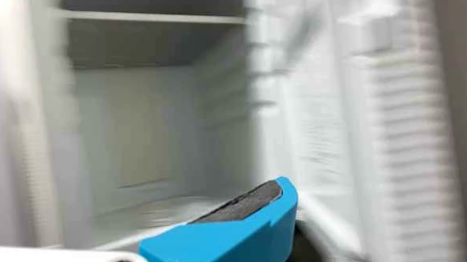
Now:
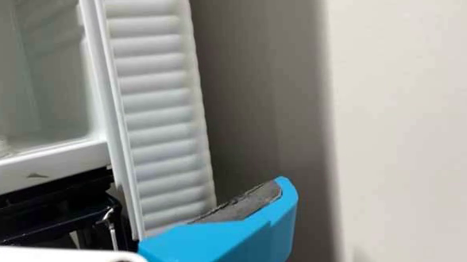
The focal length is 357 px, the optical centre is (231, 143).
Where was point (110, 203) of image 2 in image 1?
hidden
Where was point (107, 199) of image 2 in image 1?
hidden
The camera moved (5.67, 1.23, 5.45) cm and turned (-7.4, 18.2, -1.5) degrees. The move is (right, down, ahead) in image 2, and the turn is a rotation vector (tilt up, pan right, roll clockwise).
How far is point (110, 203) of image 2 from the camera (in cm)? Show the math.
Match in image 1: hidden, so can't triangulate
Estimated depth: about 41.0 cm
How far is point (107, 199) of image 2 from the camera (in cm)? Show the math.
Match in image 1: hidden, so can't triangulate
Estimated depth: about 41.5 cm
